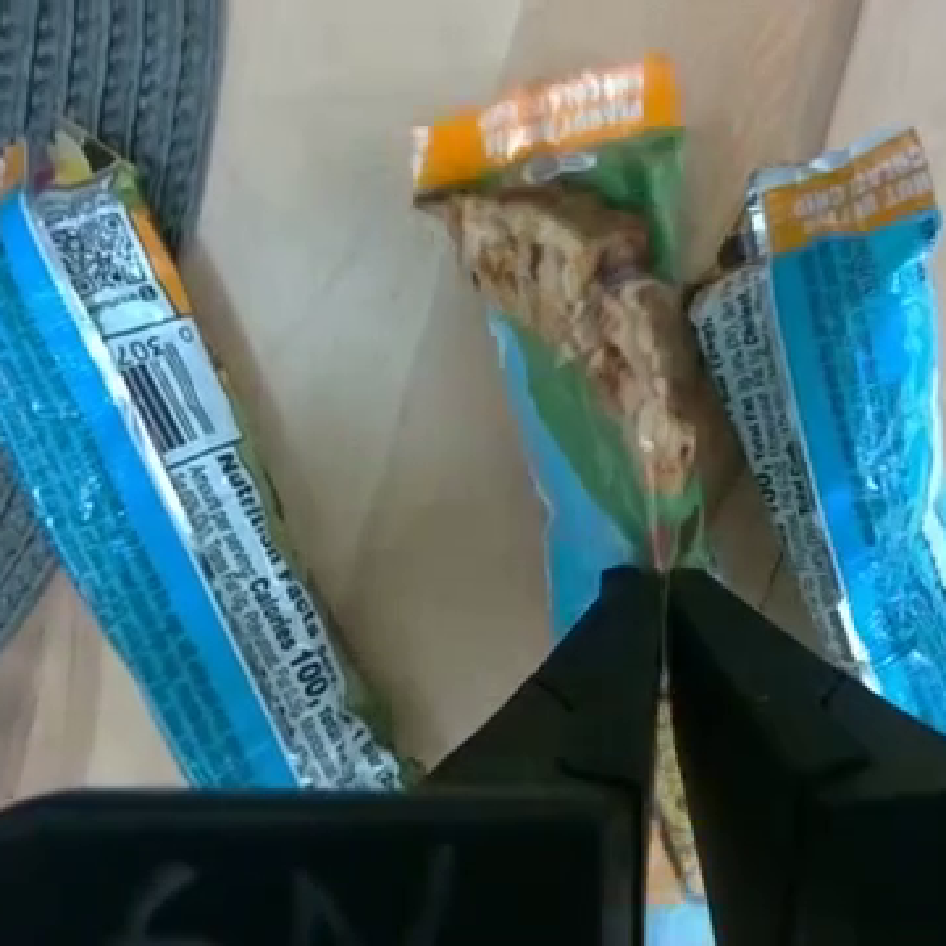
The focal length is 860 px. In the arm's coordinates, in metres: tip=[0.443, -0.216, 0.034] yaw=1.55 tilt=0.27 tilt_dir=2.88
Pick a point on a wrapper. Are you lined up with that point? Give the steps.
Wrapper: at (655, 537)
Spot straight below the gripper: (645, 554)
Offset right in the picture ≈ -0.002 m
Offset up in the picture ≈ 0.009 m
Picture right, in the arm's axes = (cos(yaw), sin(yaw)) = (cos(1.55), sin(1.55)) = (0.021, 1.000)
Picture up, in the arm's axes = (-sin(yaw), cos(yaw)) = (-1.000, 0.021)
Move = offset right × picture right + offset up × picture up = -0.002 × (0.021, 1.000) + 0.009 × (-1.000, 0.021) = (-0.009, -0.002) m
New position = tip + move = (0.443, -0.216) + (-0.009, -0.002) = (0.434, -0.218) m
Length of the move = √((-0.009)² + (-0.002)²) = 0.009 m
Lined up (within 0.02 m)? 0.009 < 0.02, so yes
